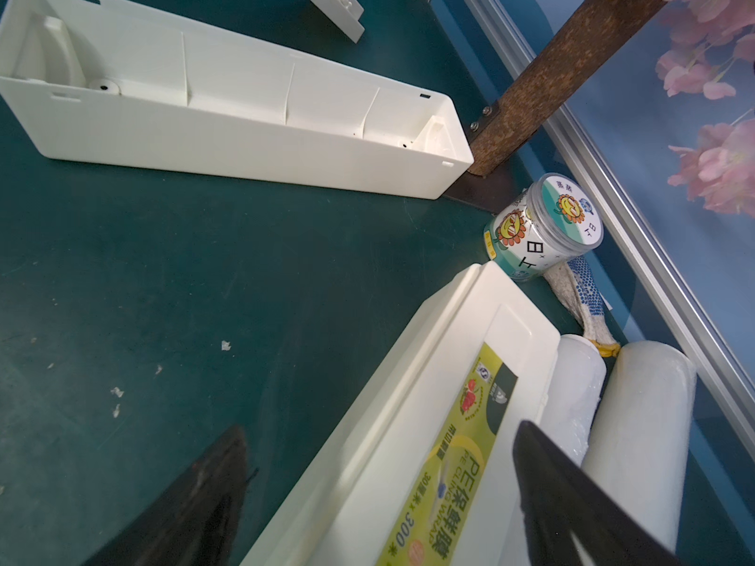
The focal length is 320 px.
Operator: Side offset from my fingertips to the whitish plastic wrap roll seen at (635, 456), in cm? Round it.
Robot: right: 22
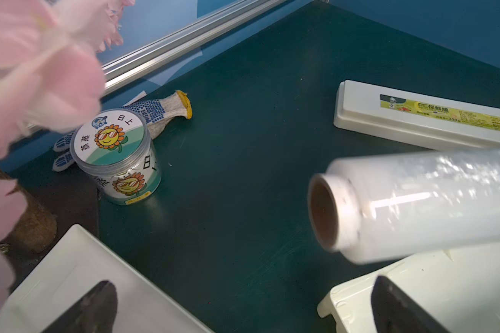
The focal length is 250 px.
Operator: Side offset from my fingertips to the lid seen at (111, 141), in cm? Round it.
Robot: left: 14
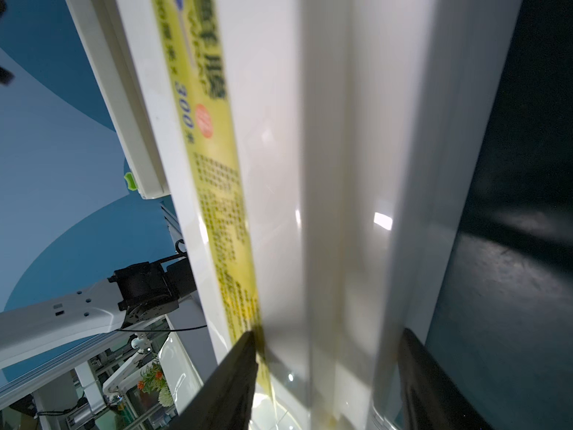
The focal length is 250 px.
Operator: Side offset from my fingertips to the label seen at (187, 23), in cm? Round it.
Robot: left: 3
